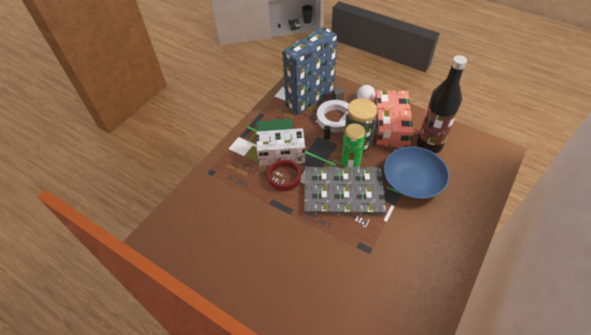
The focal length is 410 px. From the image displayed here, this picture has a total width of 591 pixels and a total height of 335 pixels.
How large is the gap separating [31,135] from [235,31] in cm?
140.6

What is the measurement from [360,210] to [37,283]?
1.58 metres

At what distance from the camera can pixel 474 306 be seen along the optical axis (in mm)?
1273

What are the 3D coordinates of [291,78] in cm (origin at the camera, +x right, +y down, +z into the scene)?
(-1.1, -25.7, 117.8)

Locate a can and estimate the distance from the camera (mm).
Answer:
(352, 145), 1059 mm

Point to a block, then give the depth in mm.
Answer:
(338, 93), 1271 mm

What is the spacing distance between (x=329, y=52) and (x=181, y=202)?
0.60 m

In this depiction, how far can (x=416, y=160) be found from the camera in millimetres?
1138

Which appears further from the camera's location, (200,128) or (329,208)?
(200,128)

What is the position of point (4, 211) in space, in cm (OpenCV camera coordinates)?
(-146.1, 22.2, 204.9)

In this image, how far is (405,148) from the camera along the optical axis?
113.0 centimetres

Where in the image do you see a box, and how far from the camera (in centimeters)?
[280, 146], 110.8 centimeters

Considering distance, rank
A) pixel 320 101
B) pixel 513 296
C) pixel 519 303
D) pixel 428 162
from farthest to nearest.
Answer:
1. pixel 320 101
2. pixel 428 162
3. pixel 513 296
4. pixel 519 303

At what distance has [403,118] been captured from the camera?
1.17 m

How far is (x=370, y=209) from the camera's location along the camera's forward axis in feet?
3.42

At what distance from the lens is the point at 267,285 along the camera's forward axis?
0.95 meters

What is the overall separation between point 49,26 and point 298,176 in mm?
1446

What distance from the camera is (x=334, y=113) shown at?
1.27 metres

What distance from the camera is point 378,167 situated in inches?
44.12

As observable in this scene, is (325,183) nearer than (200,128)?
Yes
